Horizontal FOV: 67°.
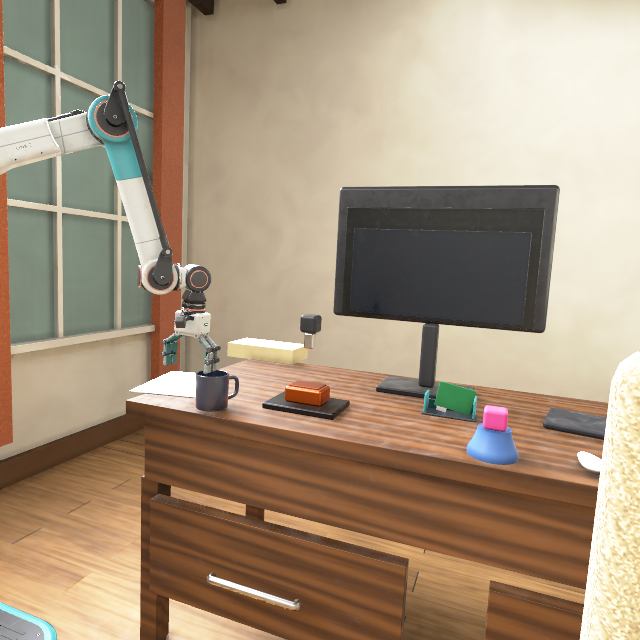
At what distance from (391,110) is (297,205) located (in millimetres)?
828

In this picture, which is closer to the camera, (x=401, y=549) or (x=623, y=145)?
(x=401, y=549)

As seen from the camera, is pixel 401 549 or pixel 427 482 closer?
pixel 427 482

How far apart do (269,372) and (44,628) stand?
959mm

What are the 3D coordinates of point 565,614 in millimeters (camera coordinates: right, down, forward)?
(502, 602, 990)

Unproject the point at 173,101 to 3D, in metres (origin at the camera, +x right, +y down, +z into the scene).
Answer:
(-0.943, -1.407, 3.119)

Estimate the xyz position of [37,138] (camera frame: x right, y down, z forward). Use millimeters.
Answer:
(-624, -401, 1070)

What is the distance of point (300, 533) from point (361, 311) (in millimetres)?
732

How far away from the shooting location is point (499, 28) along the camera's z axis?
2.708m

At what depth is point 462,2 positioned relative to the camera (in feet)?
9.066

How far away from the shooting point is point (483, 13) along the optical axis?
2.730 m

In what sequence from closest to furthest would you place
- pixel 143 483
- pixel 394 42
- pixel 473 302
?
pixel 143 483
pixel 473 302
pixel 394 42

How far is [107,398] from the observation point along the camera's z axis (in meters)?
2.973

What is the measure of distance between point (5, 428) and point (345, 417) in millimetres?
1802

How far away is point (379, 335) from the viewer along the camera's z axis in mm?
3114

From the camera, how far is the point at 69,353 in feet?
8.793

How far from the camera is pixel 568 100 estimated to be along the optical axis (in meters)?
2.620

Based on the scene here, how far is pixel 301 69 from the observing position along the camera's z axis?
3140 millimetres

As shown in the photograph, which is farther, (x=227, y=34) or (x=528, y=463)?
(x=227, y=34)

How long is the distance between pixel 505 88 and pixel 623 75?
22.60 inches

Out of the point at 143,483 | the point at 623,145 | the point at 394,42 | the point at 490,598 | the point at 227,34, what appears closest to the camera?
the point at 490,598

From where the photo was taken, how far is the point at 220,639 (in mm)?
1483

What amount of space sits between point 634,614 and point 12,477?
2.661 m
